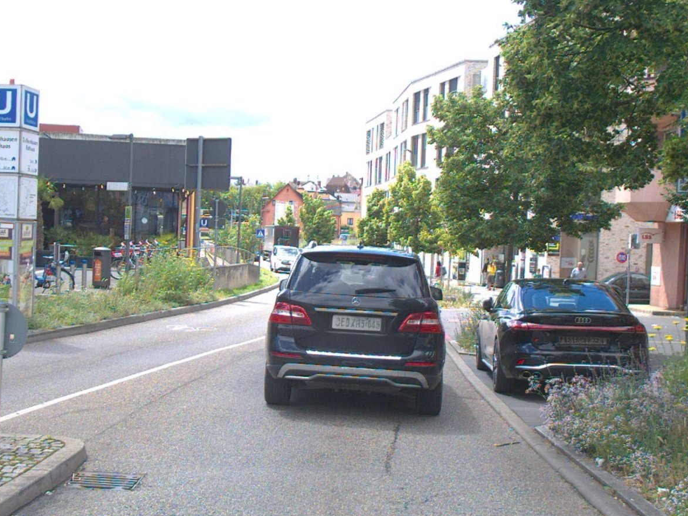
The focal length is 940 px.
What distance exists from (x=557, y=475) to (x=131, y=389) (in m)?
5.33

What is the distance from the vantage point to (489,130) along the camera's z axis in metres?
18.8

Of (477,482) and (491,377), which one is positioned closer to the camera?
(477,482)

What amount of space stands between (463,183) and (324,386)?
1101cm

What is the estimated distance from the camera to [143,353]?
14385 millimetres

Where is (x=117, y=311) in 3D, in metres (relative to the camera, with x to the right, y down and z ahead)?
(-4.76, 1.06, 19.54)

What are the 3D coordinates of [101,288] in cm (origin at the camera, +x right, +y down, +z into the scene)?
(-585, 71, 2243)

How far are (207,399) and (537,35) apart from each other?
207 inches

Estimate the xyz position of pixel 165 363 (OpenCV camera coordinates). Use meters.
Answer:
(-2.55, 1.43, 13.29)

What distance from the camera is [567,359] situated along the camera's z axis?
1154 cm

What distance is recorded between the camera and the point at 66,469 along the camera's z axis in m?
6.45

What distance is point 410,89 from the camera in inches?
2992

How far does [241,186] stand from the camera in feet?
133

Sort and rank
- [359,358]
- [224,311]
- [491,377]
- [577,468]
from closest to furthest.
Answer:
[577,468] → [359,358] → [491,377] → [224,311]

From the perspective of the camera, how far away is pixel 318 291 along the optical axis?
364 inches

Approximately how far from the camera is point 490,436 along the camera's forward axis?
29.4ft

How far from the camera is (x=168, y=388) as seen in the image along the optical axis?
428 inches

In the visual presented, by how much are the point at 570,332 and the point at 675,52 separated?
452cm

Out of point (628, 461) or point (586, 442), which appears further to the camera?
point (586, 442)

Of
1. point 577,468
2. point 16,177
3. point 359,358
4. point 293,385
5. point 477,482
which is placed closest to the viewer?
point 477,482

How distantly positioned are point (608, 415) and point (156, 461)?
3.53 m

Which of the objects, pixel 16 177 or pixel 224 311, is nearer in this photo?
pixel 16 177

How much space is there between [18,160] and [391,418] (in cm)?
932
